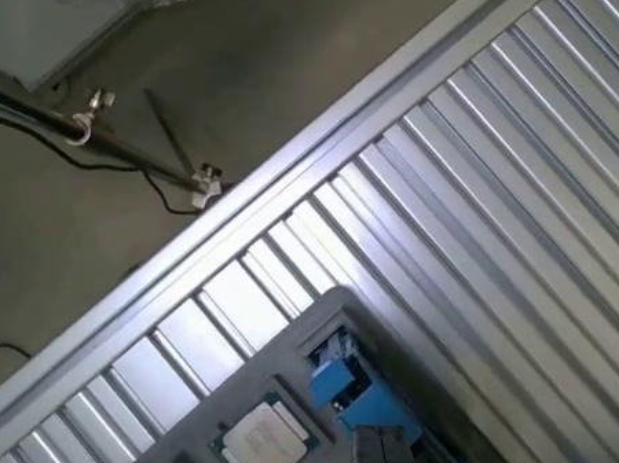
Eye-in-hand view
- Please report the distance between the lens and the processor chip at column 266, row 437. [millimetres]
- 332 mm
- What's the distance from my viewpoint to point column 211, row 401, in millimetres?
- 351 mm
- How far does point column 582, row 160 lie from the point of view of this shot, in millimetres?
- 355 mm
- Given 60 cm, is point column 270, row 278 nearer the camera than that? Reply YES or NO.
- YES
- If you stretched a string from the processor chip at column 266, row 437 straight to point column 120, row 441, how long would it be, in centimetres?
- 10.3 cm
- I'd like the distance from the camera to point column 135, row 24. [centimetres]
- 127.9 cm
